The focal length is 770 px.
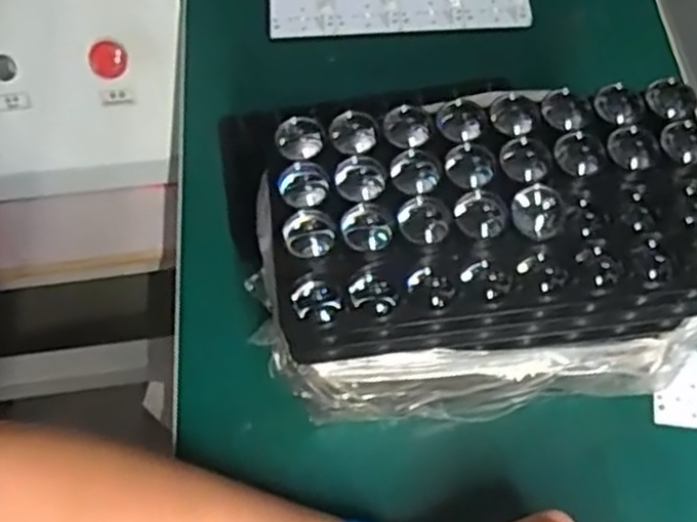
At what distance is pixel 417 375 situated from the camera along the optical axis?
0.36 meters

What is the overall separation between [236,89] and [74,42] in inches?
7.80

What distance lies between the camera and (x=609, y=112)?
33.2 centimetres

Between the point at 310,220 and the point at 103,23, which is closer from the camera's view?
the point at 310,220

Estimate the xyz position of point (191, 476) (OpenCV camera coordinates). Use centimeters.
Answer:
(-7.7, 10.5, 38.1)

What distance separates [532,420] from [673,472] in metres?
0.08

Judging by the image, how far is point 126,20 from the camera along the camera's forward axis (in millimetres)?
636

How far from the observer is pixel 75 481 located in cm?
36.7

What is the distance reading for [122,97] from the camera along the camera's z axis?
65.8 centimetres

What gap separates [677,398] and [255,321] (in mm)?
245

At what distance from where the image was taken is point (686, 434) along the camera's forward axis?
1.376ft

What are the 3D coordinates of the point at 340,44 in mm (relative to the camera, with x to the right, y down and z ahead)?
(-5, -149, 530)

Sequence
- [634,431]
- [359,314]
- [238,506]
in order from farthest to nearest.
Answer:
[634,431] > [238,506] > [359,314]

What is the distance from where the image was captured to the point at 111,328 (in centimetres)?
123.5

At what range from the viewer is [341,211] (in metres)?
0.32

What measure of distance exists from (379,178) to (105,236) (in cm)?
54.5

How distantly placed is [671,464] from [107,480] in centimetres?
29.5

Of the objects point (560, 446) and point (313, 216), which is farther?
point (560, 446)

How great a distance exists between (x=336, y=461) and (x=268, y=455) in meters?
0.04

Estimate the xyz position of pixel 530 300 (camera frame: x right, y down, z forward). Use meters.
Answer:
(0.075, 0.016, 0.314)

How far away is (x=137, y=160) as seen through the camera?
26.54 inches

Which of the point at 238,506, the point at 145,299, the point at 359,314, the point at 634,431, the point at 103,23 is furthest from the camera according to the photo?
the point at 145,299

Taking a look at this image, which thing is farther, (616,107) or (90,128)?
(90,128)
